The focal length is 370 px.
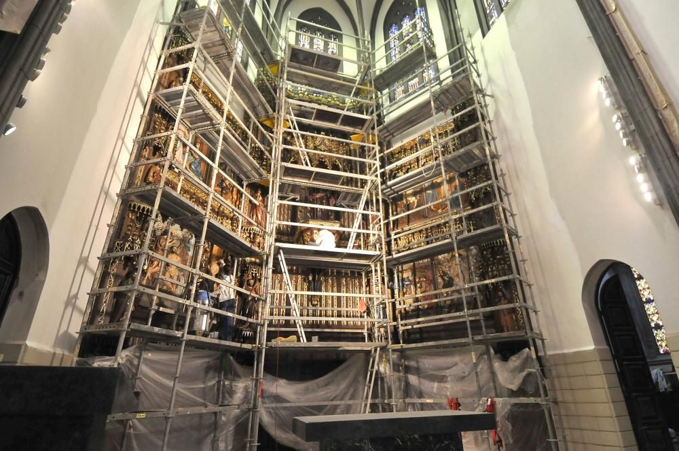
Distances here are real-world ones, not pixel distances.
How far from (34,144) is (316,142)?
8.18 m

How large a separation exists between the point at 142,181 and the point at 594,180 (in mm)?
8706

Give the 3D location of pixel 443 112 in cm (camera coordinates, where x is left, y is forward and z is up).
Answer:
(-317, 1127, 346)

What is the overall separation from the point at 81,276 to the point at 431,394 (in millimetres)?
7480

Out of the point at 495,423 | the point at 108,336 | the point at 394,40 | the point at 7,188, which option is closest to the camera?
the point at 495,423

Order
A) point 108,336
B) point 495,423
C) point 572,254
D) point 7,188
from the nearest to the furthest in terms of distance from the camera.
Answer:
point 495,423
point 7,188
point 108,336
point 572,254

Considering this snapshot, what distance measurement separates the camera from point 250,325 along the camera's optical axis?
9008 mm

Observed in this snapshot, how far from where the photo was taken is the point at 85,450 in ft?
5.49

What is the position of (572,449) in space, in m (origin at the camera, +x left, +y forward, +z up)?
(-4.36, 6.89, -4.19)

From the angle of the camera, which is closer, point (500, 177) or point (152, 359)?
point (152, 359)

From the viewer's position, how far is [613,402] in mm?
6527

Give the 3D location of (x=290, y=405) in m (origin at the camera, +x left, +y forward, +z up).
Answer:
(1.07, 8.10, -3.97)

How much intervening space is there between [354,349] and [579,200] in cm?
588

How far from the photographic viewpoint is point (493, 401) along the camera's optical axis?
7.19 m

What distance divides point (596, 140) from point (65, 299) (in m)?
9.65

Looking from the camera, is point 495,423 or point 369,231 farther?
point 369,231

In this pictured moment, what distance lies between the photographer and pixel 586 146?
743 centimetres

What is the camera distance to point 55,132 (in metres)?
5.14

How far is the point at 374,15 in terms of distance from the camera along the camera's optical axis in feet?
50.0

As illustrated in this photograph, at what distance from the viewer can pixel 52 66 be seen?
5.04m

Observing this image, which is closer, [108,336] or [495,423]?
[495,423]

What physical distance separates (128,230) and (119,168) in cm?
111

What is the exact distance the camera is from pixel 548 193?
26.8ft
